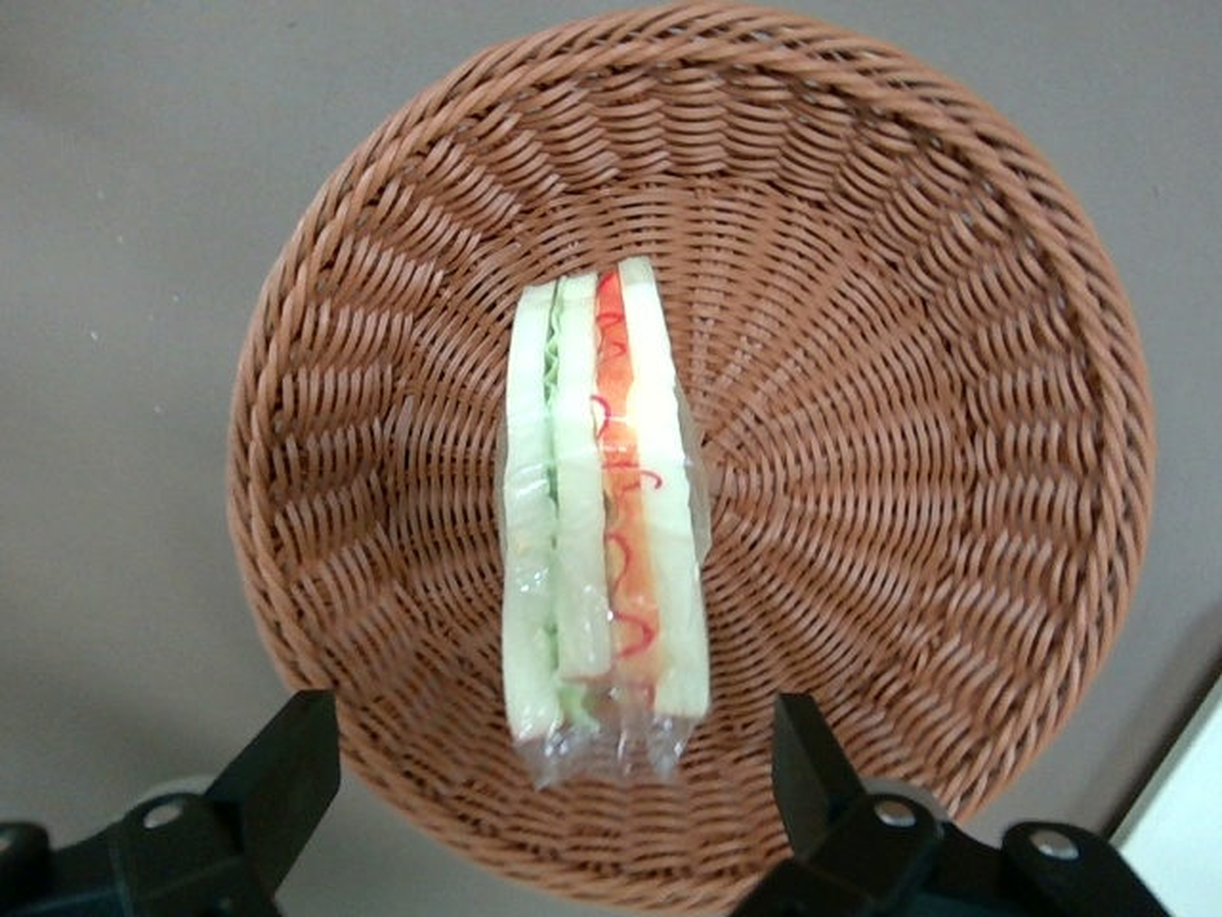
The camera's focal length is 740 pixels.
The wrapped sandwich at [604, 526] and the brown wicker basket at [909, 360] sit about 0.149 metres from each other.
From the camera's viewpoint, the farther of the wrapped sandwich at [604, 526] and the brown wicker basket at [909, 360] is the brown wicker basket.
